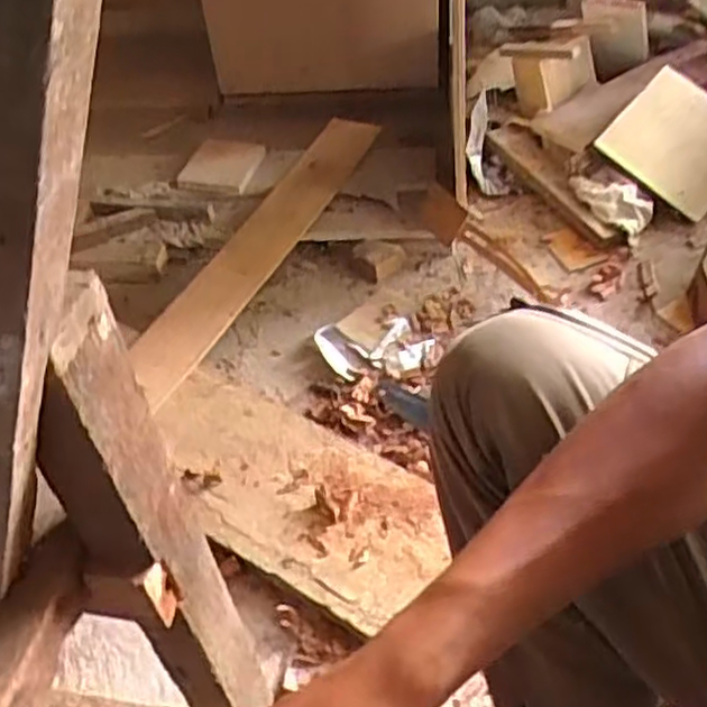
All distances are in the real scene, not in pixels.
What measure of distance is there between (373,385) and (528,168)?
0.522m

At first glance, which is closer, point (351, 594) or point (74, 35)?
point (74, 35)

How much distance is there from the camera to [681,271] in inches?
46.63

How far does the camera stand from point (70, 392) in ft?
1.357

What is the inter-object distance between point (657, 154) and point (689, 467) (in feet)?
3.371

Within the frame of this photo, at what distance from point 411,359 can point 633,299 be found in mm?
336

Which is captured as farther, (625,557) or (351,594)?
(351,594)

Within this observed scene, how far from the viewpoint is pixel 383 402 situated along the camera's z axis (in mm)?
1067

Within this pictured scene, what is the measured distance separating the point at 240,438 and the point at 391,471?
193 millimetres

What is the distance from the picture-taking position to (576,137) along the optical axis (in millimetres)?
1332

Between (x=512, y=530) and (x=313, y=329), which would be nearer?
(x=512, y=530)

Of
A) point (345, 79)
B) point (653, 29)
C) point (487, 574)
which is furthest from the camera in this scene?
point (345, 79)

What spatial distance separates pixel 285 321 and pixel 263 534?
14.89 inches

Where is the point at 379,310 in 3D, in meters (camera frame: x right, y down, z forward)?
(0.039, -0.063, 1.203)

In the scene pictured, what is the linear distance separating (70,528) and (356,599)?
0.426 m

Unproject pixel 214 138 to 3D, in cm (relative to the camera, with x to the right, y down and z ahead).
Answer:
(-23.9, -37.0, 141.7)

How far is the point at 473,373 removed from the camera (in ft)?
1.608

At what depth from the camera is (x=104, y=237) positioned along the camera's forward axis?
4.204 ft

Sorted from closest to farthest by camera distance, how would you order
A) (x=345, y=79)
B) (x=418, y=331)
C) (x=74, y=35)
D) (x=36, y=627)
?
(x=74, y=35), (x=36, y=627), (x=418, y=331), (x=345, y=79)

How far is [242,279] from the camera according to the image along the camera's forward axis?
47.17 inches

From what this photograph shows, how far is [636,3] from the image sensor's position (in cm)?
135.9

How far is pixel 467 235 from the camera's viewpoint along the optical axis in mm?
1229

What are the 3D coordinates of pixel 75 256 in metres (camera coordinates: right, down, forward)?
(-0.430, -0.150, 1.278)
